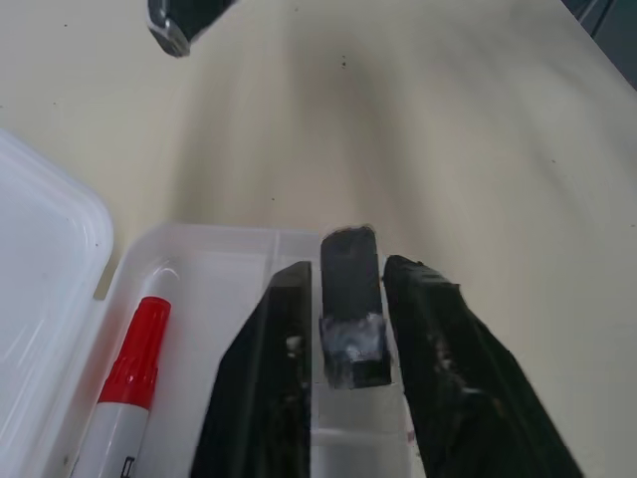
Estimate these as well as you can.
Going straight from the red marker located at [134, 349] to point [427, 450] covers 91 millimetres.
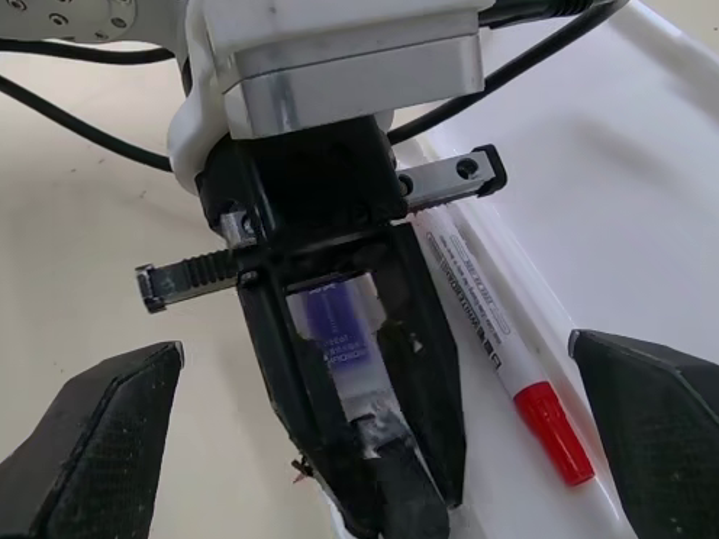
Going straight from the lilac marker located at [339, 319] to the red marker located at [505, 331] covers 56 millimetres.
